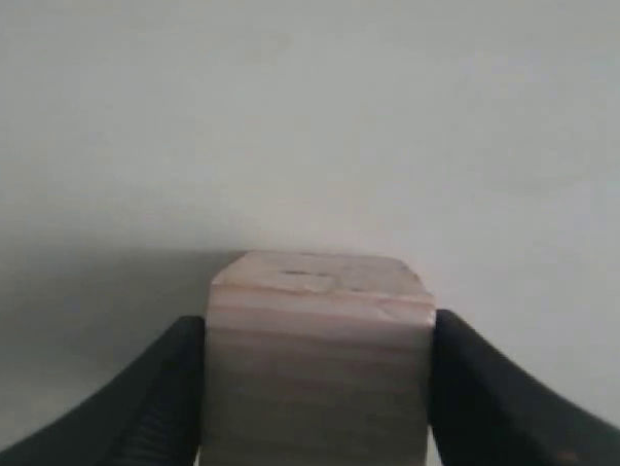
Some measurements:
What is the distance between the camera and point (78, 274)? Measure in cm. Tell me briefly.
Point (78, 274) is at a depth of 16.1 cm.
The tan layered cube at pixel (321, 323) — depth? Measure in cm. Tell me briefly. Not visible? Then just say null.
The range from the camera to the tan layered cube at pixel (321, 323) is 10.7 cm.
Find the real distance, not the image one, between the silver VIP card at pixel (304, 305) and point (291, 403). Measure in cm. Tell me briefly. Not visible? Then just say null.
null
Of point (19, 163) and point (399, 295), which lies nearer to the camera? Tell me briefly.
Measured from the camera, the closer of point (19, 163) and point (399, 295) is point (399, 295).
